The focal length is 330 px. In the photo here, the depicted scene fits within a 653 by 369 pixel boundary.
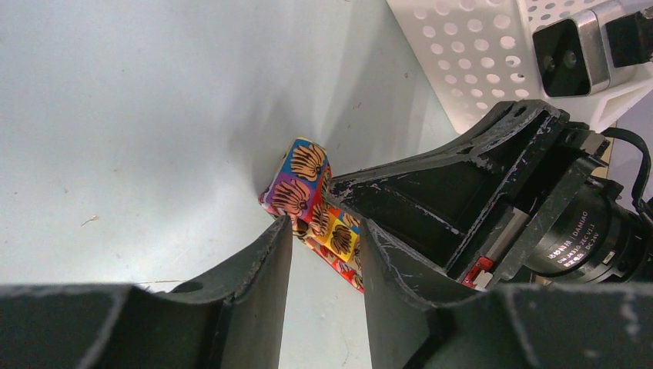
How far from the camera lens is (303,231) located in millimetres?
182

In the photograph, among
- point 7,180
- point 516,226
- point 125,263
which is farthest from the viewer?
point 516,226

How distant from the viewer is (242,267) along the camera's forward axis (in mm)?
89

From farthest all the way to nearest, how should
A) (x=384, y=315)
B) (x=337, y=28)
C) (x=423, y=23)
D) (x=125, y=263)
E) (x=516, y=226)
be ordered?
1. (x=423, y=23)
2. (x=337, y=28)
3. (x=516, y=226)
4. (x=125, y=263)
5. (x=384, y=315)

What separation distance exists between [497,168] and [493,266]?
0.049 meters

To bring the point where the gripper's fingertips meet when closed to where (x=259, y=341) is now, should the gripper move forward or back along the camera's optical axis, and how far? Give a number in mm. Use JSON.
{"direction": "back", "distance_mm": 67}

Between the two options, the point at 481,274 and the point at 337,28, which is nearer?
the point at 481,274

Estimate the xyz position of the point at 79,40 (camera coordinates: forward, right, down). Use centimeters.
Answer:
(11.4, -8.7, -5.1)

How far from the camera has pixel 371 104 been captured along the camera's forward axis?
22.6 cm

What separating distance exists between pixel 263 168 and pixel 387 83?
116 millimetres

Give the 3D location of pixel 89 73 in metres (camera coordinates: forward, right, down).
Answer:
(0.117, -0.086, -0.040)

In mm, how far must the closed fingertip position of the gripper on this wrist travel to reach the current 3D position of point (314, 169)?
31

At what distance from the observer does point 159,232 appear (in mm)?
142

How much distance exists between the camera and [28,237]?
0.112 meters

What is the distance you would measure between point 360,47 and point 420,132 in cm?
9.5

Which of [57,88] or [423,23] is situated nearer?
[57,88]

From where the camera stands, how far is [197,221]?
0.500ft

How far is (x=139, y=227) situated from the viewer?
136mm

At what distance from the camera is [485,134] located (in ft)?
0.582

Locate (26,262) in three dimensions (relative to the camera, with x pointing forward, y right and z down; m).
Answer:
(0.113, -0.104, 0.027)

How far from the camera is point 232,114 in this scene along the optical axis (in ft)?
0.516

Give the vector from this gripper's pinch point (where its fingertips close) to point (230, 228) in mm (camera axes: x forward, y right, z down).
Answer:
(15, -46, 4)

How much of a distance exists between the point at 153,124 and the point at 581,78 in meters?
0.211

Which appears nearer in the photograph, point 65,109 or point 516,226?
point 65,109

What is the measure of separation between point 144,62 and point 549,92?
0.735ft

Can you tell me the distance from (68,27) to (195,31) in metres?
0.044

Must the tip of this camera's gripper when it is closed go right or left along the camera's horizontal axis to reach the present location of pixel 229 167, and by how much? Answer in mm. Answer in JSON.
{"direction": "left", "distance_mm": 46}
